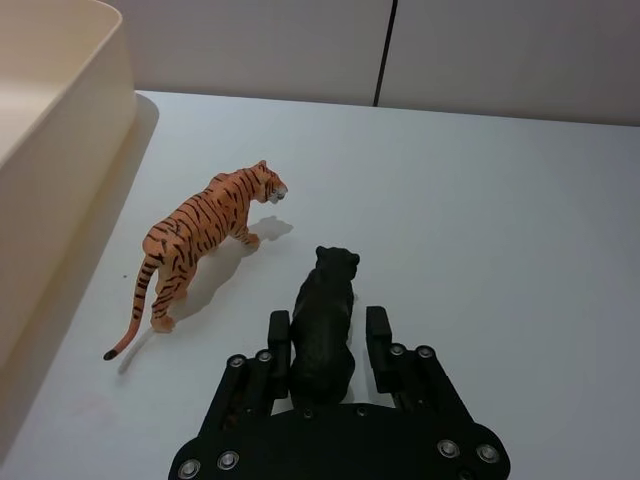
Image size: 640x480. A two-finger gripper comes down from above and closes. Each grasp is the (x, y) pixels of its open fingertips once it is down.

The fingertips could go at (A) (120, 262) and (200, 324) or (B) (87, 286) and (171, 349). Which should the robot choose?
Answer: A

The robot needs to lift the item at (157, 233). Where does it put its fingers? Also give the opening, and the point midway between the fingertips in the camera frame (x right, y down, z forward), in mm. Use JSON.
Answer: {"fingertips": [[133, 251], [264, 251]], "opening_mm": 70, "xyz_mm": [-67, 6, 216]}

